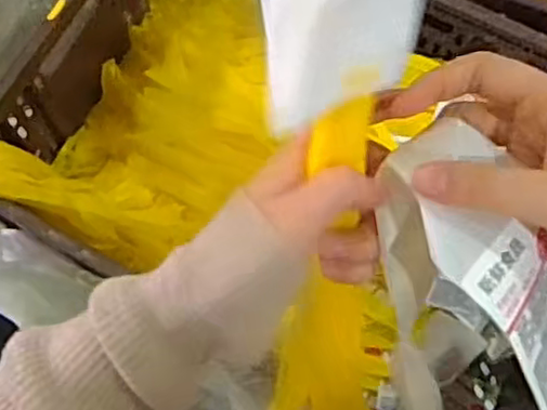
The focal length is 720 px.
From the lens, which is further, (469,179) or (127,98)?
(127,98)

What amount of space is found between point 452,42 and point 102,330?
568mm

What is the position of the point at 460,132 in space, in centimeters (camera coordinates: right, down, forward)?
(8.0, -3.1, 31.3)

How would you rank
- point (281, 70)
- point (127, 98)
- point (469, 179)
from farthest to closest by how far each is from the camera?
point (127, 98) > point (469, 179) > point (281, 70)

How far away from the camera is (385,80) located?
0.301m

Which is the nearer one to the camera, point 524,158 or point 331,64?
point 331,64

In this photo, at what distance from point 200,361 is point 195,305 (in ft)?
0.107

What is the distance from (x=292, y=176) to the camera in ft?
0.983

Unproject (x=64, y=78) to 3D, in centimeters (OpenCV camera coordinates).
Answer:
(-23.3, -14.1, 78.6)

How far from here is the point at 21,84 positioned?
2.283 feet

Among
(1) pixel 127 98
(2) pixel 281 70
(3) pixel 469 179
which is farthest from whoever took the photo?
(1) pixel 127 98

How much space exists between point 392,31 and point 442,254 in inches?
3.64

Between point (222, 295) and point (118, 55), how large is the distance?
2.136ft

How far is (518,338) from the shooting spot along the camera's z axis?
0.288 meters

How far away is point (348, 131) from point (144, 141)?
57.1 centimetres

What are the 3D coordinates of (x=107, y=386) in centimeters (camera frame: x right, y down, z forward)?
(-6.7, 7.3, 29.0)

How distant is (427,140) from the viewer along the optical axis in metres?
0.314

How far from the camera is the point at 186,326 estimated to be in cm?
28.8

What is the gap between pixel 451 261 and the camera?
0.286 meters

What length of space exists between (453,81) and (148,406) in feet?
0.607

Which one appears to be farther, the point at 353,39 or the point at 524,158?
the point at 524,158

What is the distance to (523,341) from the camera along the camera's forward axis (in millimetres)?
291

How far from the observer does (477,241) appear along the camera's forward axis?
28.9 cm
